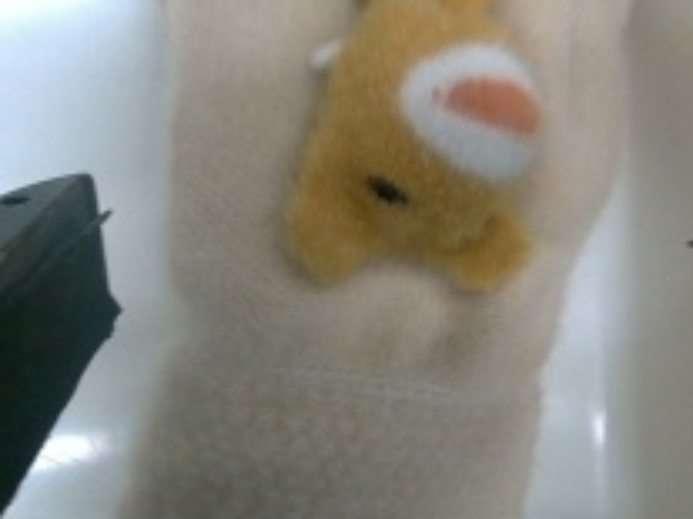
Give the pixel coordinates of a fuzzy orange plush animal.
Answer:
(413, 155)

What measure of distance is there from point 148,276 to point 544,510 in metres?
0.12

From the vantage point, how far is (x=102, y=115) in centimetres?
14.3

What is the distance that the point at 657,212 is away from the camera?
174 millimetres

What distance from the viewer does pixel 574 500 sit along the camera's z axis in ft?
0.63

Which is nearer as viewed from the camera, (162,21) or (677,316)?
(162,21)

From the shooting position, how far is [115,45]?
0.467ft

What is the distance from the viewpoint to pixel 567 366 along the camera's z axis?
0.19 m

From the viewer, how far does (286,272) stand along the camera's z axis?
0.11m

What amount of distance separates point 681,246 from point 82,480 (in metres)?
0.15

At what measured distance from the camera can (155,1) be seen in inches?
5.64

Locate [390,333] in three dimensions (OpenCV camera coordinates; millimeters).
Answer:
(7, 12, 124)

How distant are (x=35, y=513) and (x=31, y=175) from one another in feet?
0.23

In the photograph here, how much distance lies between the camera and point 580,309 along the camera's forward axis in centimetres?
18.3

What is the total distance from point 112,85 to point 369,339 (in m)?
0.07

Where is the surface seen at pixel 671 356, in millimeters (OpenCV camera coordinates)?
(81, 24, 180)

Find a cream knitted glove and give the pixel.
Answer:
(373, 373)

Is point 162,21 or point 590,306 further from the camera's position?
point 590,306
